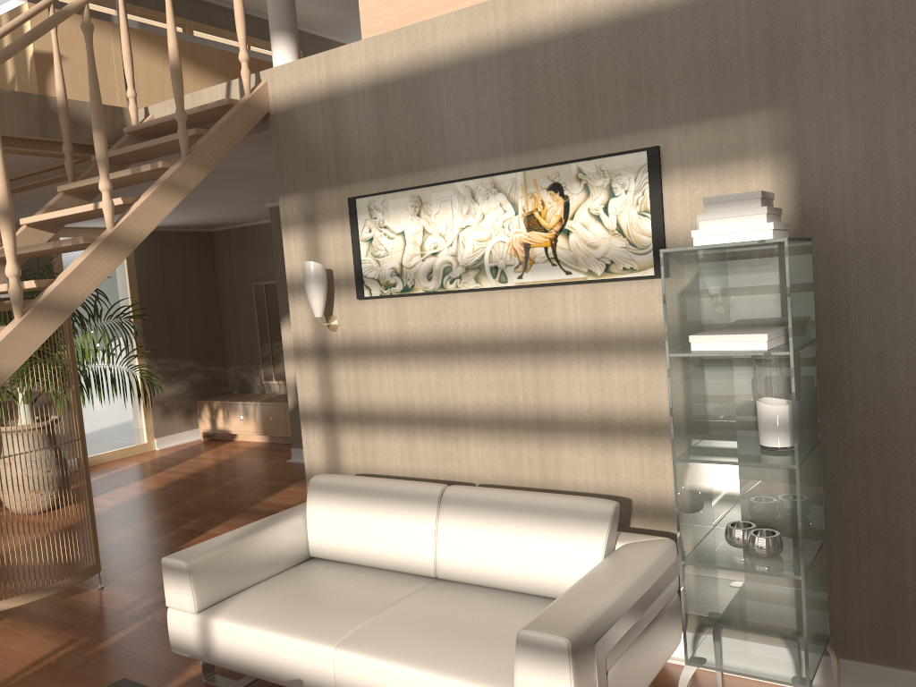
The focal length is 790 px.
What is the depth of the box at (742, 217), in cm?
238.9
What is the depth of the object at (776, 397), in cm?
242.3
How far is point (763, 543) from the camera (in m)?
2.399
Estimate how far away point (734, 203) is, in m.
2.361
